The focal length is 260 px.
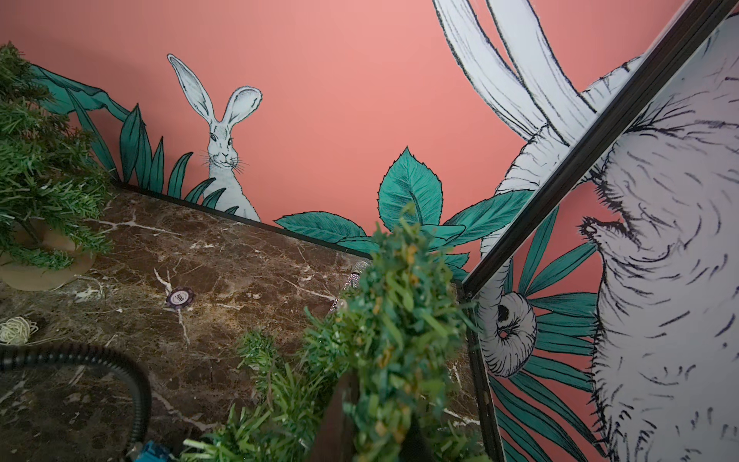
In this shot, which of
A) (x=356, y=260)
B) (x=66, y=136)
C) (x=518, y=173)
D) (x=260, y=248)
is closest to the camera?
(x=66, y=136)

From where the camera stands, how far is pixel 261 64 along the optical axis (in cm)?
45.6

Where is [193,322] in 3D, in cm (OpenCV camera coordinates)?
(-29.8, 13.6, 44.5)

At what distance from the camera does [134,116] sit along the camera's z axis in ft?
1.744

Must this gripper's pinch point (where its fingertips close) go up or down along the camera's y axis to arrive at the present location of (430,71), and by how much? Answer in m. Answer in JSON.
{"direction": "up", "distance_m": 0.312}

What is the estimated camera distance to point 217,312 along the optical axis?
46.7 centimetres

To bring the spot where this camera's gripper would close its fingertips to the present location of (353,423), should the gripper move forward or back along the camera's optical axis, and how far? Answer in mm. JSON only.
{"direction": "back", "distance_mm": 22}

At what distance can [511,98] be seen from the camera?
17.51 inches

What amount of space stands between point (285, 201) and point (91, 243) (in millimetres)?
337

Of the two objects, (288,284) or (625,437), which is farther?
(288,284)

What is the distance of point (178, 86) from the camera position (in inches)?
19.31

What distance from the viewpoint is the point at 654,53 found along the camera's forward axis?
1.230ft

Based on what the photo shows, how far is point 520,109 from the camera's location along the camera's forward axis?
452 millimetres

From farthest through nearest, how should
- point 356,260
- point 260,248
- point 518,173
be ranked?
point 356,260 → point 260,248 → point 518,173

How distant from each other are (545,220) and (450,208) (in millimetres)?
190

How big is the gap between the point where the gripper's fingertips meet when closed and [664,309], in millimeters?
417

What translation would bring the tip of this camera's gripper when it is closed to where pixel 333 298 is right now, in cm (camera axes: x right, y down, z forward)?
(-7.1, 7.1, 45.6)

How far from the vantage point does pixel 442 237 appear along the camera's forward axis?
2.121 feet

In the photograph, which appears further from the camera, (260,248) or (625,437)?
(260,248)

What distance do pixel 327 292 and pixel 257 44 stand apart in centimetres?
44.4

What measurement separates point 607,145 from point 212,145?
0.749 metres

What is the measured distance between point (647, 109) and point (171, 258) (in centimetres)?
85.3

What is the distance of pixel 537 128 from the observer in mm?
466

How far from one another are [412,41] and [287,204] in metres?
0.408

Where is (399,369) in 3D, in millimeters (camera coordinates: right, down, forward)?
(10, 35, 74)

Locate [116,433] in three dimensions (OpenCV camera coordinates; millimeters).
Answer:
(-321, 234, 331)
